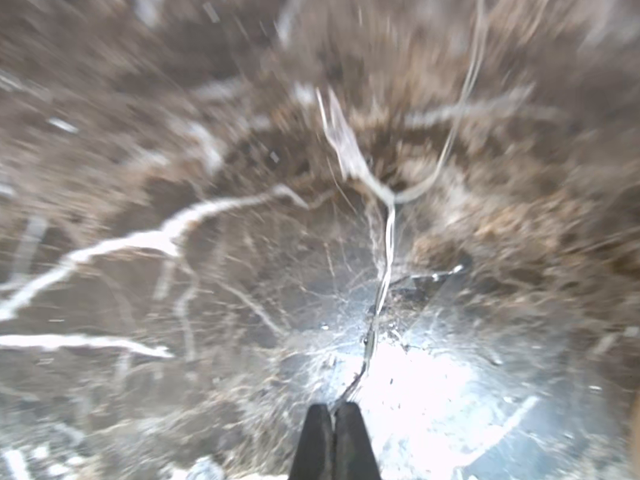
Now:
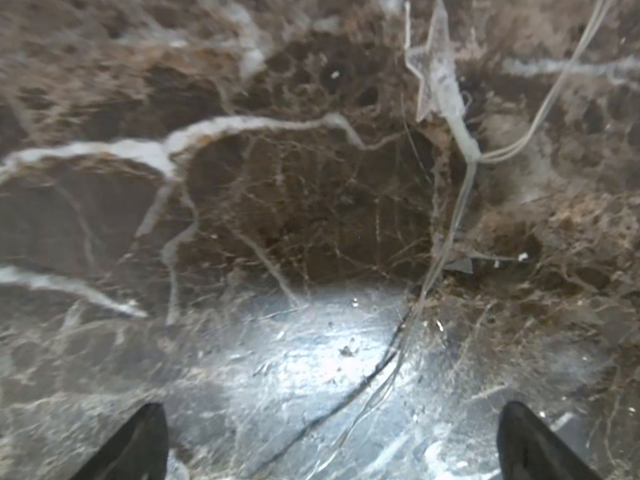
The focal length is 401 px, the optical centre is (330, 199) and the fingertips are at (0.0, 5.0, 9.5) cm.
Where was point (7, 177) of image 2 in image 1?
[71, 274]
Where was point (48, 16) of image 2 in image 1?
[76, 162]
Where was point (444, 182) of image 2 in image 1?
[376, 220]
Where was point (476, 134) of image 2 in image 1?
[393, 179]
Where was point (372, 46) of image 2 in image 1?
[298, 130]
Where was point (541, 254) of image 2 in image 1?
[474, 263]
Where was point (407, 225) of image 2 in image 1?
[354, 259]
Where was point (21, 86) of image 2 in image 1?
[67, 211]
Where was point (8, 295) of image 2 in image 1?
[81, 354]
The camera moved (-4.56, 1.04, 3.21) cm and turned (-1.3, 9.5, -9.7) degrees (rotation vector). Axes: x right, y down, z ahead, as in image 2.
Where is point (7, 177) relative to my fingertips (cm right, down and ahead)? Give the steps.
In image 1: (71, 274)
Lens distortion: small
With the camera's turn undone = (71, 274) rotated by (1.3, -9.5, 9.7) degrees = (-44, 218)
Disparity in x = -44 − 7 = -51 px
Pixels from centre = -44 − 330 = -374 px
Depth = (focal length × move right − pixels from centre × move ahead) ÷ disparity = (401 × (-4.56) − (-374) × 3.21) ÷ (-51) = (-1828.56 − (-1200.54)) ÷ (-51) = -628.02 ÷ (-51) = 12.3 cm
Right of the camera = (x − centre x) × depth ÷ focal length = (7 − 330) × 12.3 ÷ 401 = -9.9 cm
Down from the camera = (y − centre y) × depth ÷ focal length = (177 − 199) × 12.3 ÷ 401 = -0.7 cm
From the fingertips = (right, down, depth) − fingertips = (-9.9, -0.7, 12.3) − (0.0, 5.0, 9.5) = (-9.9, -5.7, 2.8) cm
Between the fingers? no
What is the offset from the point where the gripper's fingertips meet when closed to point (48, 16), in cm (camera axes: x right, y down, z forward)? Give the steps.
In image 1: (76, 162)
Lens distortion: small, but non-square pixels can throw off triangulation
Depth ≈ 11.0 cm
Right of the camera ≈ -7.8 cm
Down from the camera ≈ -4.7 cm
From the fingertips = (right, down, depth) − fingertips = (-7.8, -4.7, 11.0) − (0.0, 5.0, 9.5) = (-7.8, -9.7, 1.5) cm
Between the fingers? no
